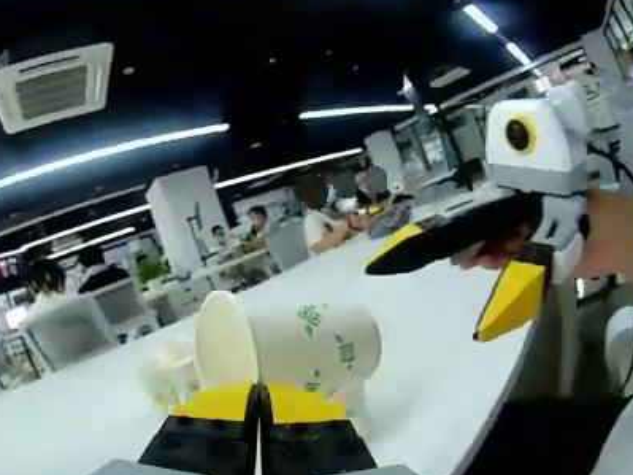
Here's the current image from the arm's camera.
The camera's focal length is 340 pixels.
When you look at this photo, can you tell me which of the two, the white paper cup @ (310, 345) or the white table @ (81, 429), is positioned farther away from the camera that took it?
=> the white table
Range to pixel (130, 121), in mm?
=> 3074 millimeters
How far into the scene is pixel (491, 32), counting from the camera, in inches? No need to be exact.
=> 152 inches
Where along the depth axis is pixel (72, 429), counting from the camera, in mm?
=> 429 millimeters
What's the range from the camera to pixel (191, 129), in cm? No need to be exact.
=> 386 centimeters
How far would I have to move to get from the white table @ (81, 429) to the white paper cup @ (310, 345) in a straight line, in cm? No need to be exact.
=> 58 centimeters
